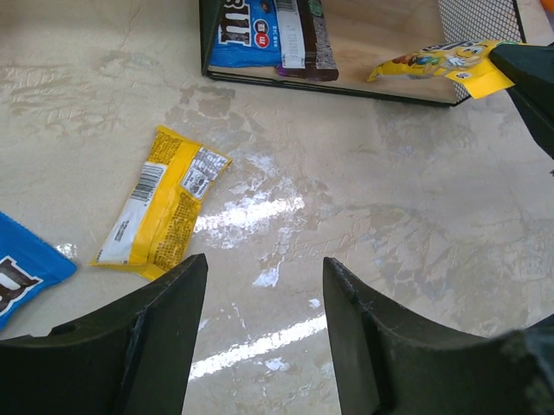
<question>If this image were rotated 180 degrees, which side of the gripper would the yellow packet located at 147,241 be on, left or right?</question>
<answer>right</answer>
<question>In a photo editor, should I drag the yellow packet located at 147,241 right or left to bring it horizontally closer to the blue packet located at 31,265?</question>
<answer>left</answer>
